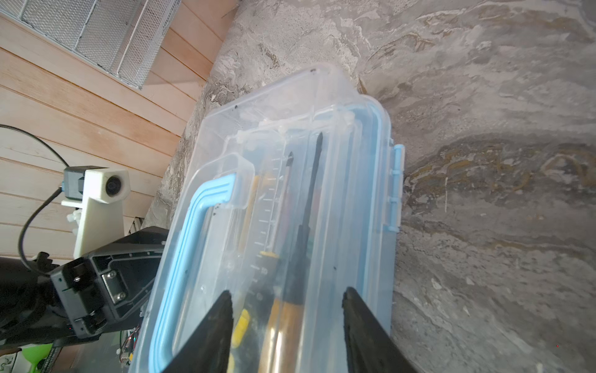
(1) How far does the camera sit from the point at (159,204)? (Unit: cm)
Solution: Estimated at 55.7 centimetres.
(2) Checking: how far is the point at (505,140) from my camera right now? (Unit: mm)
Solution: The depth is 147 millimetres.
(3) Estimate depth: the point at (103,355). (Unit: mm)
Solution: 499 millimetres or so.
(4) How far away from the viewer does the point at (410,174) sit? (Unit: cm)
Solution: I'd estimate 18.0 centimetres.
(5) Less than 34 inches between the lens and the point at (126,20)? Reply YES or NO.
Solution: YES
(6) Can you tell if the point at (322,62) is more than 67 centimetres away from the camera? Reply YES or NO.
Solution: NO
